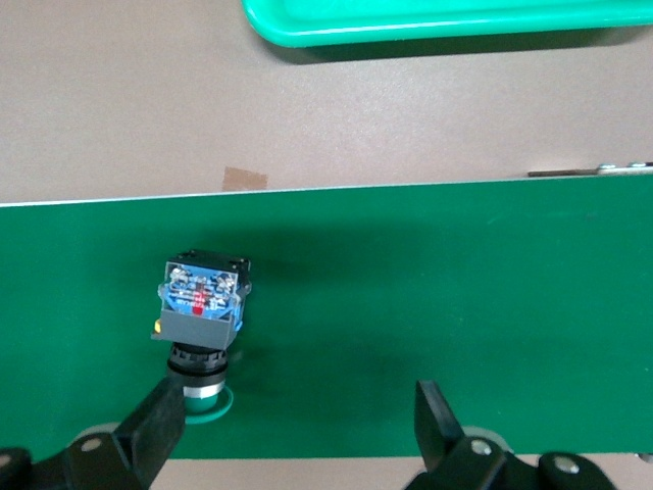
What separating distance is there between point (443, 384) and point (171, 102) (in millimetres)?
239

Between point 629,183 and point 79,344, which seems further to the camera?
point 79,344

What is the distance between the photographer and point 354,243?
0.196 m

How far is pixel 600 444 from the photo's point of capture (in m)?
0.210

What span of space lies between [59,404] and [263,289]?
0.136 m

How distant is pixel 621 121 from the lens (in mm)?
248

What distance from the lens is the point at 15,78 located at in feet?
0.850

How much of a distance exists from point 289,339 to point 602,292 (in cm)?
16.1

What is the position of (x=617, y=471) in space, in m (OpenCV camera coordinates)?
(0.216, 0.168, 0.294)

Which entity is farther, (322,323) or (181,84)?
(181,84)

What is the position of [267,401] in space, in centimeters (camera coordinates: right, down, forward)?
(-3.3, 8.4, 21.3)

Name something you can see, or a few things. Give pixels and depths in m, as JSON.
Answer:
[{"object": "button", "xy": [202, 317], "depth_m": 0.173}]

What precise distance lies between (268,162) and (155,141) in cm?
7.8

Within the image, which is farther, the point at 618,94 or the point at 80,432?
the point at 618,94

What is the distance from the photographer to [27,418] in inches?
8.70

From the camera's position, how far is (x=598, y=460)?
0.293 m

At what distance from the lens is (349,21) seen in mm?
231

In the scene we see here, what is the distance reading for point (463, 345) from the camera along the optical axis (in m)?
0.204
